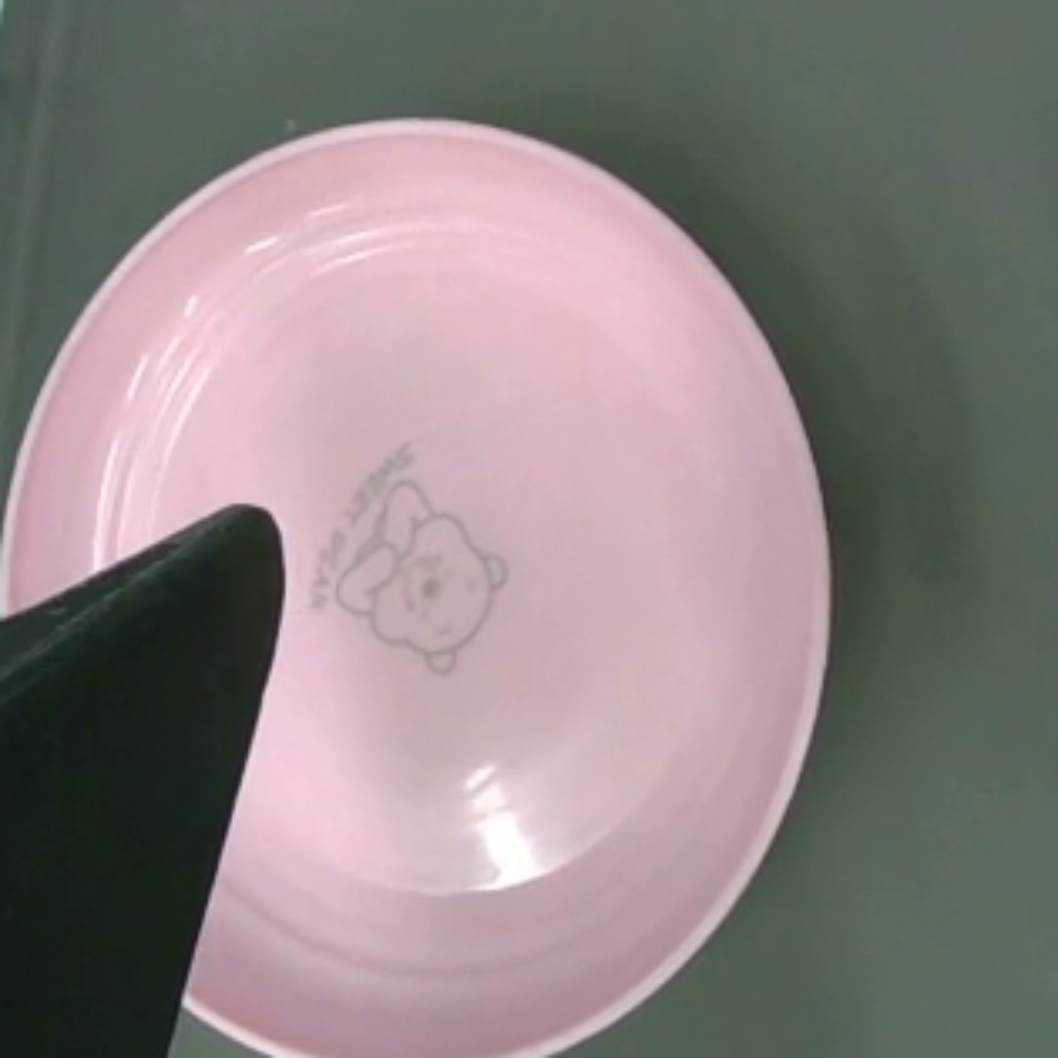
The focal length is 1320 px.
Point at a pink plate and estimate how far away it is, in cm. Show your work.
Location: (505, 411)
Endpoints: (240, 170), (634, 1006)
Size in the image = sqrt((634 - 240)^2 + (1006 - 170)^2) = 924 px
Real size ≈ 19.5 cm
Distance = focal length * real size / size in the image = 1320 * 19.5 / 924 = 27.9 cm
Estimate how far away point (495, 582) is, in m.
0.294
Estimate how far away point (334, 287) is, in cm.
30.9
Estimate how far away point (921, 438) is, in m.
0.284
